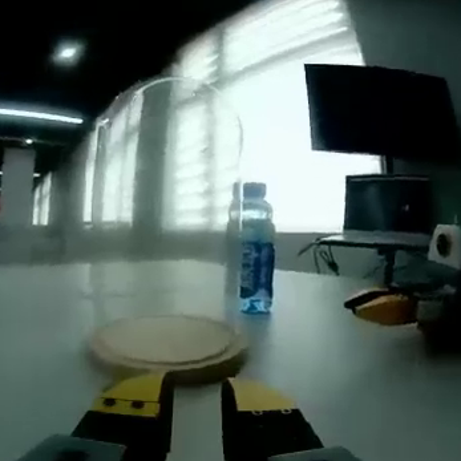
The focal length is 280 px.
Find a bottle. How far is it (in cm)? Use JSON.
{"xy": [258, 215], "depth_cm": 44.4}
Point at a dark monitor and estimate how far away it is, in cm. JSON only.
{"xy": [381, 202], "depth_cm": 94.9}
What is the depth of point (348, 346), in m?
0.317
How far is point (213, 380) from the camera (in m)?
0.238
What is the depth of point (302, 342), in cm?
34.8
